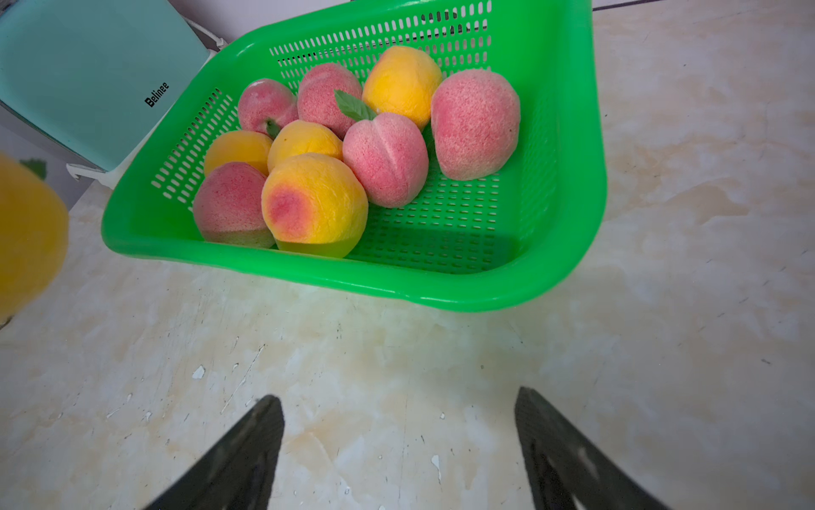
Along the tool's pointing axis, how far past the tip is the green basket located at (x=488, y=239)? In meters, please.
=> Looks like 0.152 m.
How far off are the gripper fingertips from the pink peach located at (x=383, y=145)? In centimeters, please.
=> I estimate 17.9 cm.
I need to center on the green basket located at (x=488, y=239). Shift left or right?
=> Right, I think.
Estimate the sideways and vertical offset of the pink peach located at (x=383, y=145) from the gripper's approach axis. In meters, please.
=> Move the gripper 0.014 m left and 0.054 m up.
